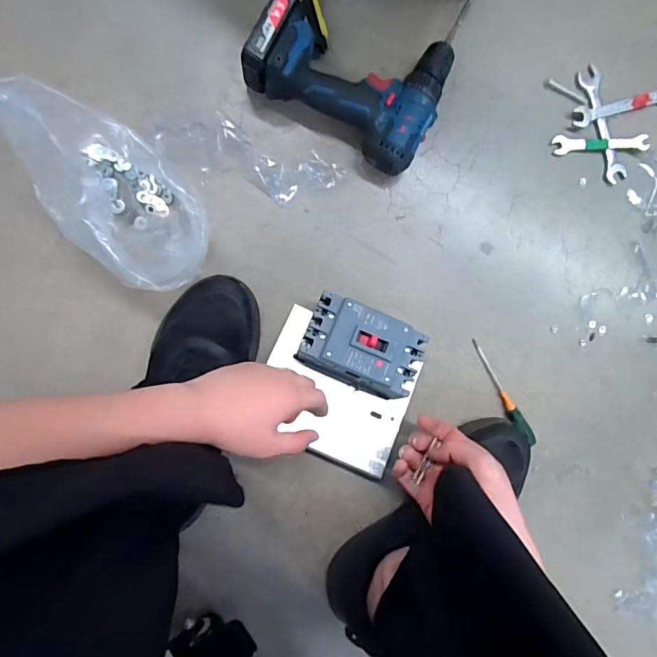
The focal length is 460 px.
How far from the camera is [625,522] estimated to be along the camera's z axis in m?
0.580

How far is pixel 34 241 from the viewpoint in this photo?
0.530 m

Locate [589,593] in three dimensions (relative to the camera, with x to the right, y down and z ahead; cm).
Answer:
(32.3, 32.8, 56.3)

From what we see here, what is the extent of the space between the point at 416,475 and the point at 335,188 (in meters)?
0.343

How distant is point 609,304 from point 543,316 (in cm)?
8.5

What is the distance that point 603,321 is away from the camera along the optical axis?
0.574 m

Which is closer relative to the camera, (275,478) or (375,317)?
(375,317)

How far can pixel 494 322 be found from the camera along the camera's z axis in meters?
0.568

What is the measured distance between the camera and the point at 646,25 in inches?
22.27

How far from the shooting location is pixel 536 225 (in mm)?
569

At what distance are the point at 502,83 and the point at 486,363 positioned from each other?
347mm

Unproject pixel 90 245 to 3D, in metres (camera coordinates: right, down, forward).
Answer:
(-0.230, -0.080, 0.442)

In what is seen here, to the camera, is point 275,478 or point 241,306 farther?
point 275,478

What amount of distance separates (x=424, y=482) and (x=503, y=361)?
0.196 m

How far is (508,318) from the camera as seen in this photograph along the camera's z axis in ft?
1.866

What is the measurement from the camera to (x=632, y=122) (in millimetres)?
563

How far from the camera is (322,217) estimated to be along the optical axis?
555 mm

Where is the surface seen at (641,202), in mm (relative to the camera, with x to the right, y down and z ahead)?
(399, -160, 574)

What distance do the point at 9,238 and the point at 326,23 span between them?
0.450 m

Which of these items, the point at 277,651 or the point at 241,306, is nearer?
the point at 241,306

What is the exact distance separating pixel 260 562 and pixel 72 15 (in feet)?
2.264
